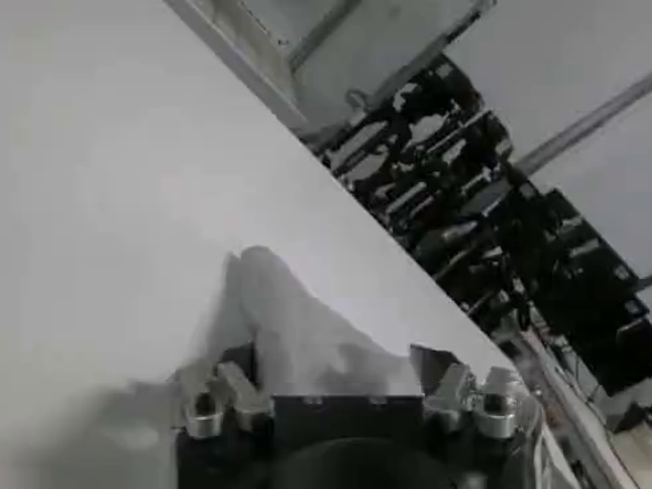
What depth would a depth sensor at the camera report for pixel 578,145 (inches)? 73.3 inches
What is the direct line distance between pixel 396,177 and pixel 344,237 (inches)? 24.3 inches
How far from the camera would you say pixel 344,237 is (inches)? 18.6 inches
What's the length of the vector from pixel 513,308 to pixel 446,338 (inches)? 42.0 inches
